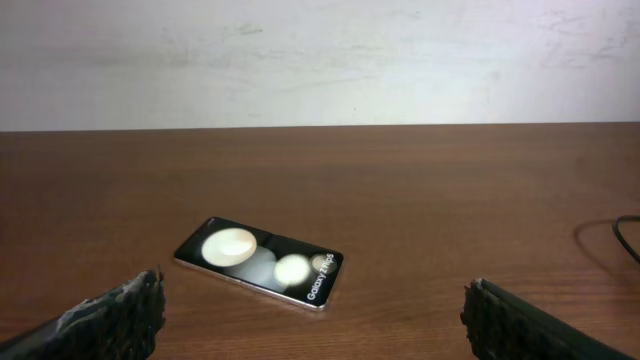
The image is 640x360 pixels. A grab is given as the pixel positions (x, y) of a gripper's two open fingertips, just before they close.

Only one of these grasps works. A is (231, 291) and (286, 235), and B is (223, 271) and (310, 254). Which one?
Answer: A

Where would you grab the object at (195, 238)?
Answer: [[240, 295], [278, 232]]

